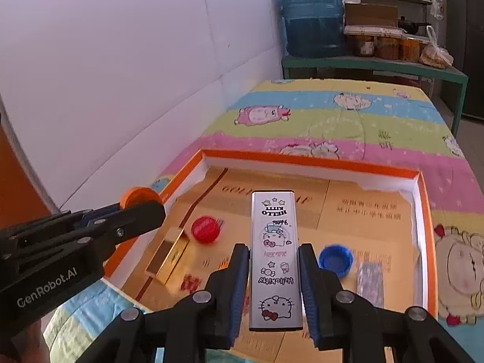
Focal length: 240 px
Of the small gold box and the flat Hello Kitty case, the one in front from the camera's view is the flat Hello Kitty case.
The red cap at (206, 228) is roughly 3.2 cm across.
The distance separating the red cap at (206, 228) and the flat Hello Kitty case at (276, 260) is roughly 14.6 cm.
